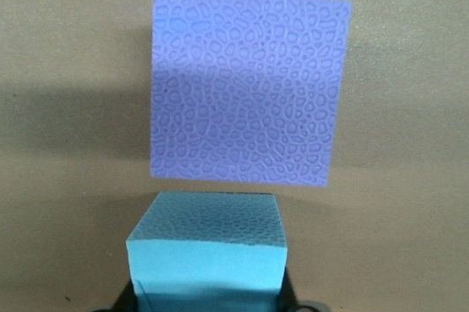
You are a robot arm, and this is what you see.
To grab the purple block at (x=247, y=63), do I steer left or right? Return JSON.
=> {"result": "right"}
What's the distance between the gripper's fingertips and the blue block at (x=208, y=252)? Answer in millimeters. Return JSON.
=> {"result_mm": 49}
